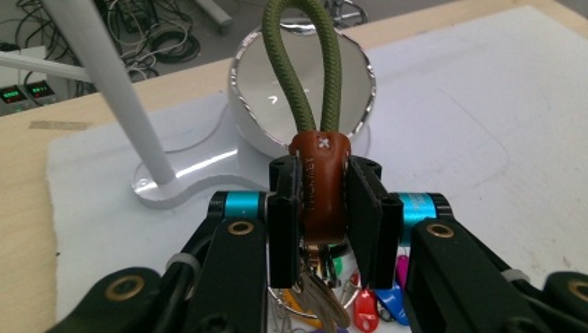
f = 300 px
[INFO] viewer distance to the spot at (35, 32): 55.5 inches.
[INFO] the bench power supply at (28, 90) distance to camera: 40.8 inches.
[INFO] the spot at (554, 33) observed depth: 20.0 inches.
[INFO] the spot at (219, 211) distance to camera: 3.2 inches.
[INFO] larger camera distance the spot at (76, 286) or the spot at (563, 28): The spot at (563, 28).
